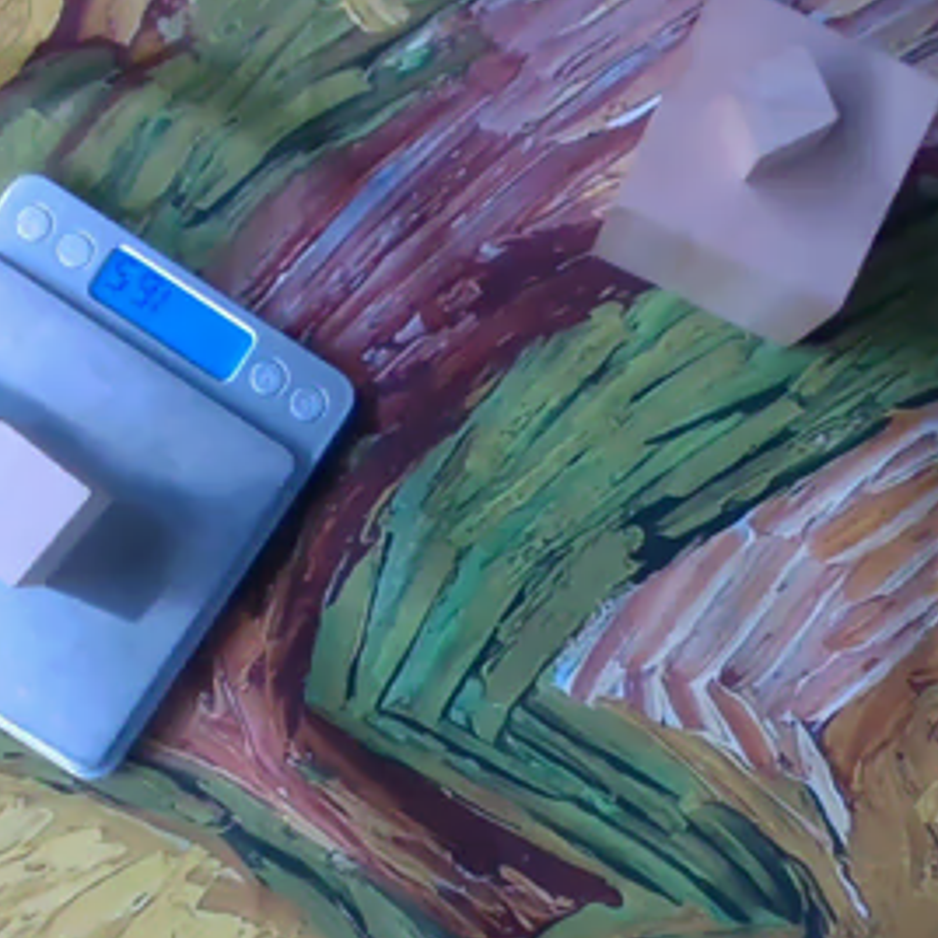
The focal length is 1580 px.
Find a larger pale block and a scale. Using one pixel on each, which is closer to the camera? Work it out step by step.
Larger pale block: at (754, 243), depth: about 36.4 cm
Scale: at (96, 428), depth: about 40.8 cm
Comparison: 36.4 < 40.8
Closer to the camera: larger pale block
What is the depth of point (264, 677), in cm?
42.0
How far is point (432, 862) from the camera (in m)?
0.421
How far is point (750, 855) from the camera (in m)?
0.422
